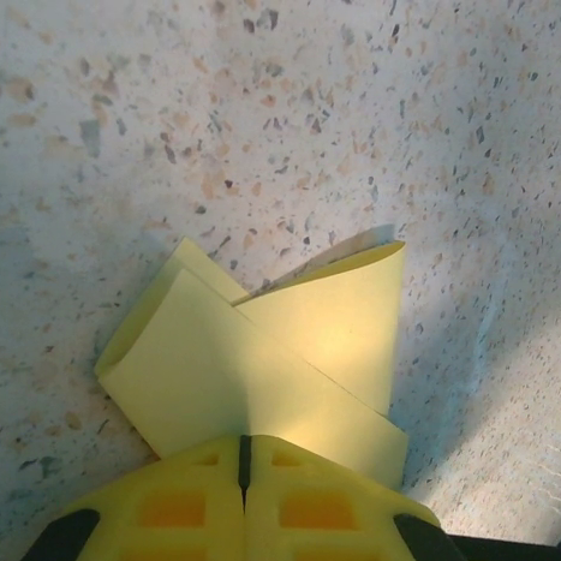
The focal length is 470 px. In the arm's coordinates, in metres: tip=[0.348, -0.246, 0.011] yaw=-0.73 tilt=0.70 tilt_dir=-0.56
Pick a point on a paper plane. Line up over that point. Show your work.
Paper plane: pixel (250, 359)
Going straight down, the gripper lands at: (237, 453)
Offset right in the image ≈ 0.001 m
Offset up in the image ≈ 0.023 m
Image right, in the arm's axes = (cos(yaw), sin(yaw)) = (cos(-0.73), sin(-0.73)) = (0.745, -0.667)
Image up, in the arm's axes = (-sin(yaw), cos(yaw)) = (0.667, 0.745)
Move = offset right × image right + offset up × image up = 0.001 × (0.745, -0.667) + 0.023 × (0.667, 0.745) = (0.016, 0.016) m
Goal = tip + move = (0.348, -0.246) + (0.016, 0.016) = (0.364, -0.230) m
Length of the move = √(0.016² + 0.016²) = 0.023 m
Lined up before the move (within 0.02 m)? 0.023 ≥ 0.02, so no
